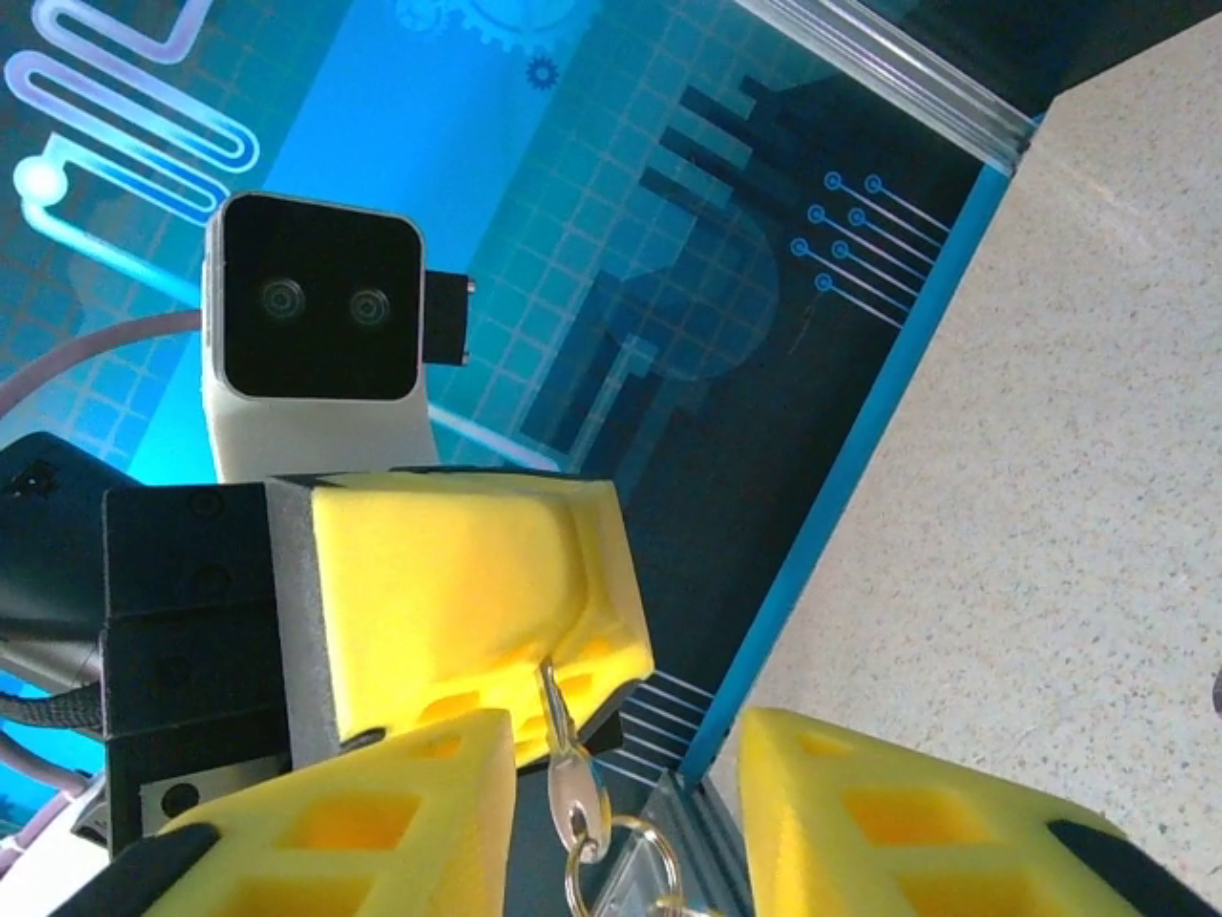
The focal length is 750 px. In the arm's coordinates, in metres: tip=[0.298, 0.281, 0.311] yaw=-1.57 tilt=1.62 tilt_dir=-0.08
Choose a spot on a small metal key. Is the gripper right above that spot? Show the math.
Small metal key: pixel (569, 761)
Spot straight below the gripper: (624, 744)
Error right in the image ~ -0.008 m
Error up in the image ~ 0.002 m
Image right, in the arm's axes = (cos(yaw), sin(yaw)) = (cos(-1.57), sin(-1.57)) = (0.001, -1.000)
Image up, in the arm's axes = (-sin(yaw), cos(yaw)) = (1.000, 0.001)
Move = error right * image right + error up * image up = -0.008 * (0.001, -1.000) + 0.002 * (1.000, 0.001) = (0.002, 0.008) m
Goal = tip + move = (0.298, 0.281) + (0.002, 0.008) = (0.300, 0.289) m
Length of the move = sqrt(0.002**2 + 0.008**2) = 0.008 m
Lined up (within 0.02 m)? 0.008 < 0.02, so yes
